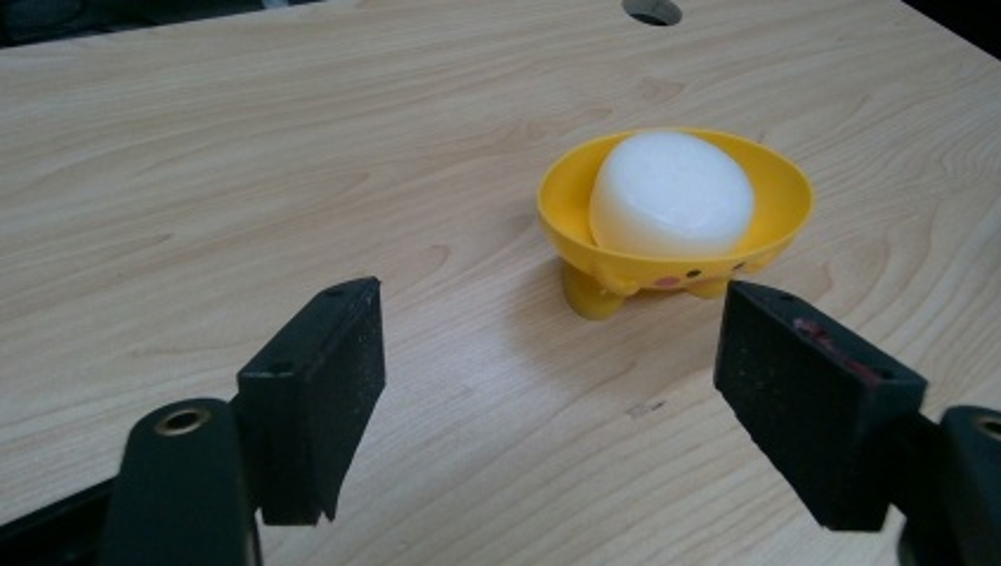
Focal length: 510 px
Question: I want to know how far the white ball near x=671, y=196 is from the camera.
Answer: About 8.0 in from the camera.

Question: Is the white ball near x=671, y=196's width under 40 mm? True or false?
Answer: false

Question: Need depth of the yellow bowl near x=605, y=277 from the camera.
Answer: I'd say 8.1 in.

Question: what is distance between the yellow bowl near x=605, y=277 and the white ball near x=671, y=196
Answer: roughly 1.6 in

